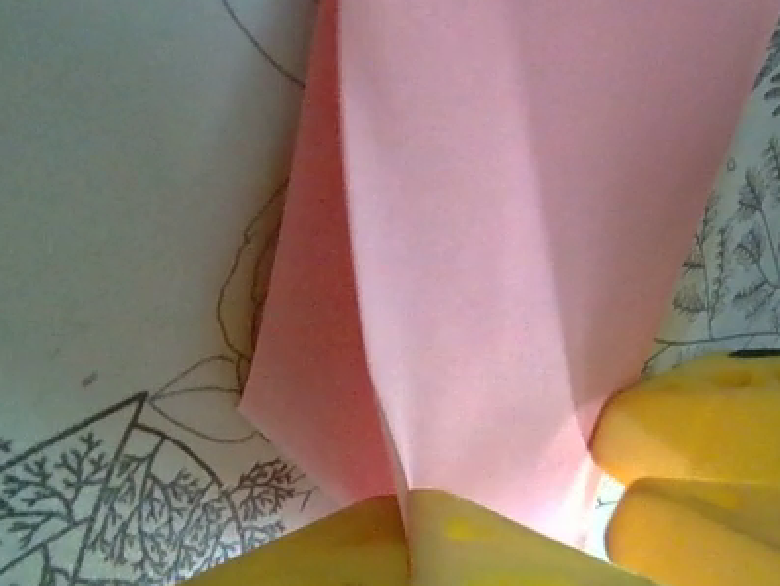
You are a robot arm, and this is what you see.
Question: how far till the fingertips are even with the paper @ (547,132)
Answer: ~34 mm.

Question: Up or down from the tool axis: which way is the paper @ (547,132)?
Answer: Up.

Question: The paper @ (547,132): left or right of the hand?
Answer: Right.

